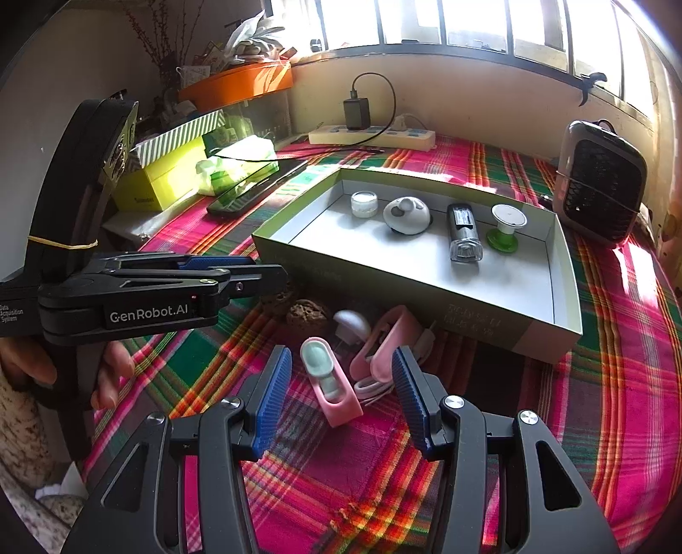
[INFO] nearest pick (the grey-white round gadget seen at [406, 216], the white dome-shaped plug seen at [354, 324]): the white dome-shaped plug
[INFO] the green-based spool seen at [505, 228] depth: 0.19 m
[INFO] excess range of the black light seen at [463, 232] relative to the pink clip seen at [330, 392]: 0.07 m
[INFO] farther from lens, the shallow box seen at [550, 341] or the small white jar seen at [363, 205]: the small white jar
